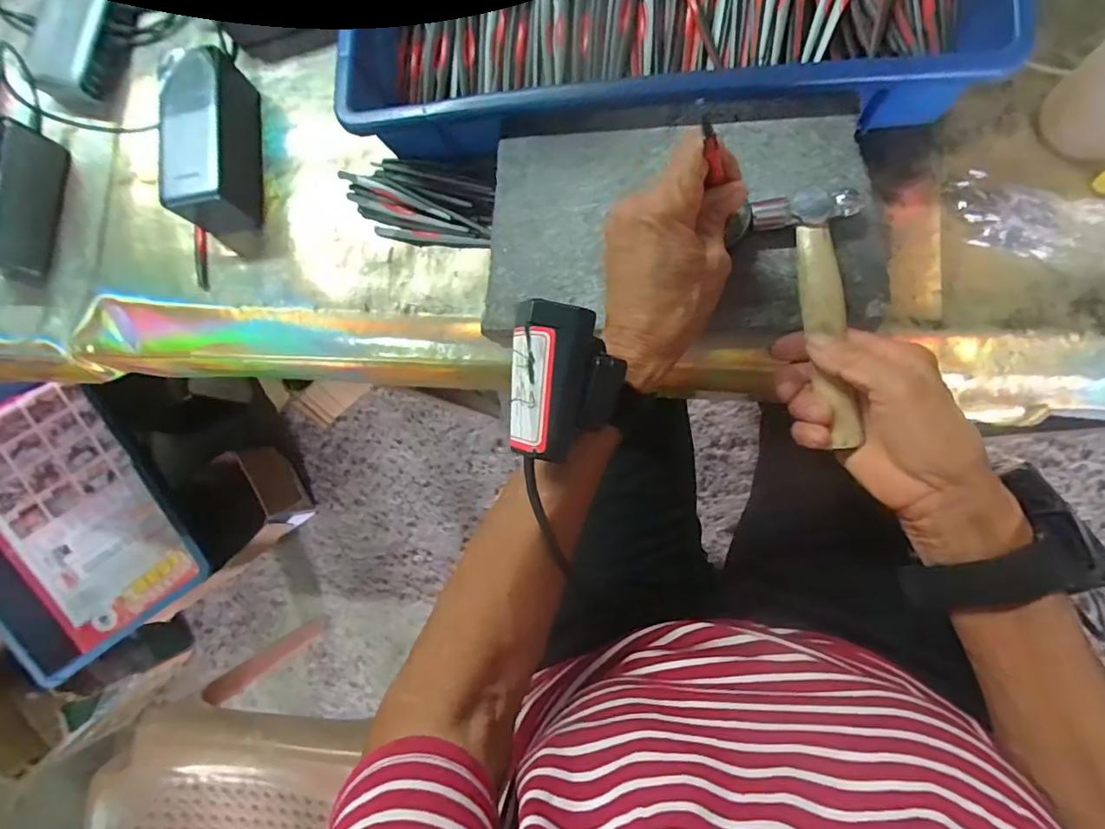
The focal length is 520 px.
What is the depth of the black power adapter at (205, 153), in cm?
41.9
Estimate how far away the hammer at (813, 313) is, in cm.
30.0
